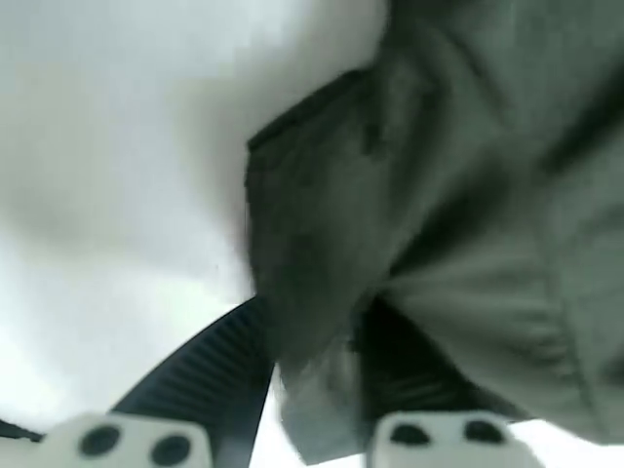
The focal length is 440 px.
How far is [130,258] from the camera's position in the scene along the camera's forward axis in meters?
0.12

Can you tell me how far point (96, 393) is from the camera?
15.4 centimetres

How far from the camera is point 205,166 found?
0.10 m

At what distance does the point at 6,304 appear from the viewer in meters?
0.13

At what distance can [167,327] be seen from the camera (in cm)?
13.0

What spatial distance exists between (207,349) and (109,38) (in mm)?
67

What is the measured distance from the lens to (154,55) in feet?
0.28

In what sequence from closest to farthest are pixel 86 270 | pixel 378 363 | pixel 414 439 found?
pixel 414 439
pixel 378 363
pixel 86 270

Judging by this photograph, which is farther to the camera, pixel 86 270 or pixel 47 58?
pixel 86 270

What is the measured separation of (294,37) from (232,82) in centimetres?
1.5

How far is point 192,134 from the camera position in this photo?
0.310 feet

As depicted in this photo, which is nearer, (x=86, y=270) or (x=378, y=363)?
(x=378, y=363)

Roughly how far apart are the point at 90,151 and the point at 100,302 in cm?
4.9

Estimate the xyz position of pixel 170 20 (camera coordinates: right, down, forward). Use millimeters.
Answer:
(-28, -40, 82)

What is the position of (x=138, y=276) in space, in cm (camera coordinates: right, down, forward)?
(-5.0, 1.1, 12.0)

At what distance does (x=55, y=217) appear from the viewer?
112 mm
